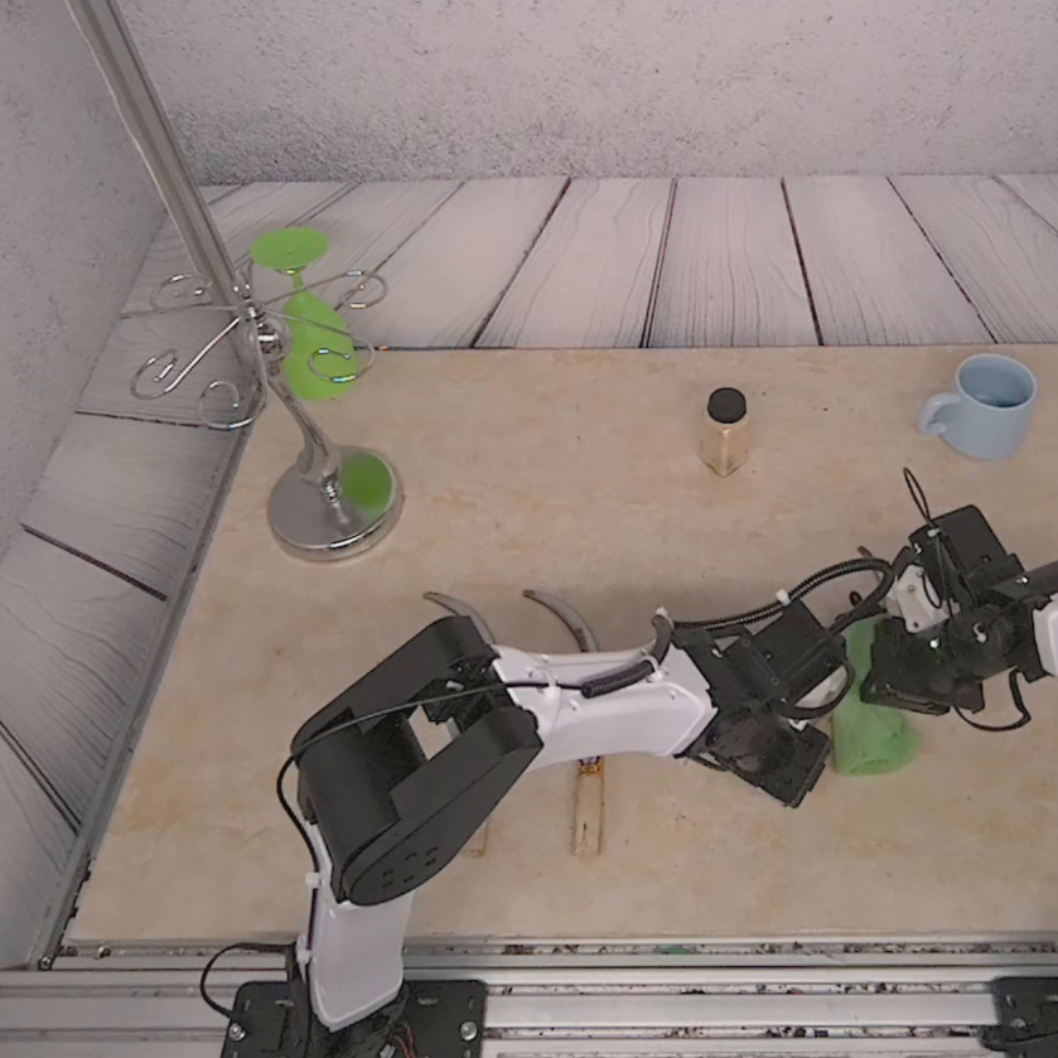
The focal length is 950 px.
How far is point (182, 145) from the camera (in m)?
1.037
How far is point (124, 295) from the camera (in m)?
0.984
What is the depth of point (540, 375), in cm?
123.0
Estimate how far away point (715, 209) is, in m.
1.117
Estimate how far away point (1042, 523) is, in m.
1.072
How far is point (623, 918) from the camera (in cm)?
81.0
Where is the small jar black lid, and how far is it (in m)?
(724, 420), 1.054 m
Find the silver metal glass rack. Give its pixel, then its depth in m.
(336, 505), 1.076 m
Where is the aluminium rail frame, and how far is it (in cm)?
(822, 1039), 75.8 cm
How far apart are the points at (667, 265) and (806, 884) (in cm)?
70.0
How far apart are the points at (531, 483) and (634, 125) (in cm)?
42.1
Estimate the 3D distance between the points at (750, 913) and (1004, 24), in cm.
86.8
